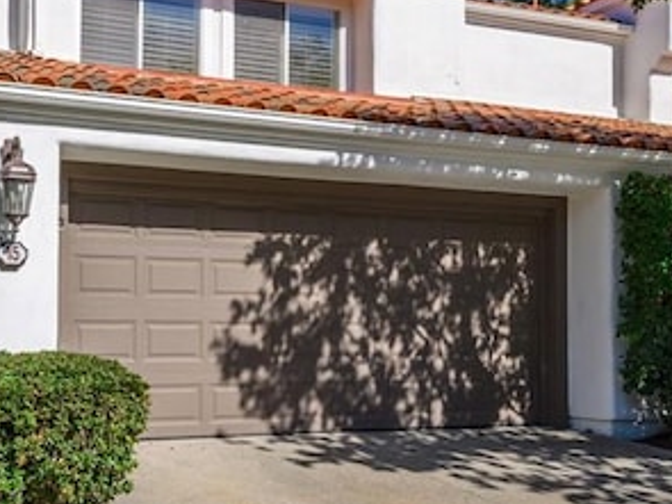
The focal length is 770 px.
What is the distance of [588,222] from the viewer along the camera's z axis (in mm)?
10134

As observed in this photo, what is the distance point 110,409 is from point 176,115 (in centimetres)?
358

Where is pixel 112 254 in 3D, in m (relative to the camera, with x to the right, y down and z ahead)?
(-2.33, 0.02, 7.79)

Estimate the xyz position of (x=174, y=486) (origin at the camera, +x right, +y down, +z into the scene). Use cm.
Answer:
(-138, 199, 641)

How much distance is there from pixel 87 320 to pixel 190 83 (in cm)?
280

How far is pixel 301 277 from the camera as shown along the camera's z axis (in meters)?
8.87

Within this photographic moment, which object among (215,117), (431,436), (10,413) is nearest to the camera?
(10,413)

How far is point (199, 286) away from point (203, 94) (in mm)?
2041

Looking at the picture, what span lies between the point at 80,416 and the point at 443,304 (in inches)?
225

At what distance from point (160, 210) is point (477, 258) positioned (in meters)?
4.06

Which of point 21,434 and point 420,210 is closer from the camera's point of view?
point 21,434

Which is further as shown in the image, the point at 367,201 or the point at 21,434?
the point at 367,201

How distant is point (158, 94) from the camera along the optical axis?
7464 mm

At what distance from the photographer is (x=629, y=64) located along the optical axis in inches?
566

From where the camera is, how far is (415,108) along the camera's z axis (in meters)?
9.88

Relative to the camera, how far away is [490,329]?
10040 mm

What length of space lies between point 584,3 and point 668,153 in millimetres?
6452

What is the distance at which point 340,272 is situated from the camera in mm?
9105

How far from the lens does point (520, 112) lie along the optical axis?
458 inches

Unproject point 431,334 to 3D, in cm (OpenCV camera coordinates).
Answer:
(108, 98, 962)

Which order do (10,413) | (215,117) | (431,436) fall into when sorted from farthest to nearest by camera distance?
(431,436), (215,117), (10,413)

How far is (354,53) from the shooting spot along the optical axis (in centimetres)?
1194

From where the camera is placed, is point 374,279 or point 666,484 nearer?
point 666,484
